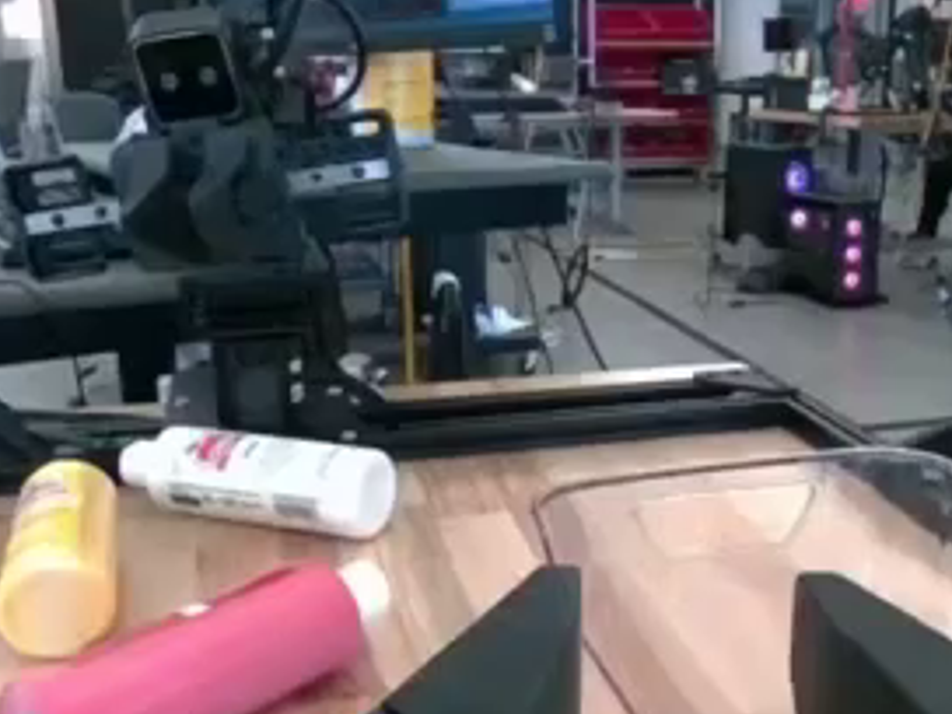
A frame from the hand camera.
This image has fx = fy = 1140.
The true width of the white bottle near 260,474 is 5 centimetres.
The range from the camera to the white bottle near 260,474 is 62 centimetres.
